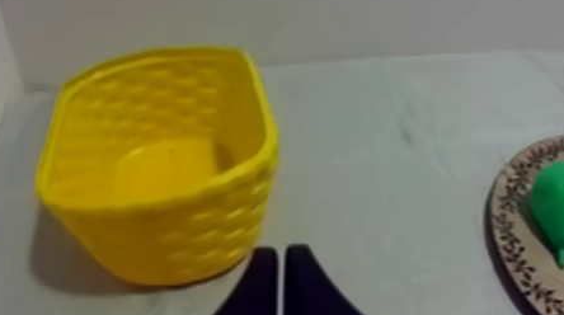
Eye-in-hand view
- I want to know how far the yellow woven basket at pixel column 160, row 163 is from the camera.
- 53.0 cm
- I want to know how far the point at column 517, row 140 is from the camera.
- 53.7 cm
- I want to know how far the point at column 363, row 113 is from the camera.
- 59.4 cm
- I want to know how far the point at column 23, row 287 is from the camera.
- 40.2 cm
- I want to know how far the point at column 355, row 118 is from the camera.
- 58.8 cm
- I want to know how far the point at column 358, row 250 is from the camera.
- 42.6 cm
- Does the camera see the point at column 78, row 127 from a shorter distance than the point at column 416, row 274? Yes or no?
- no
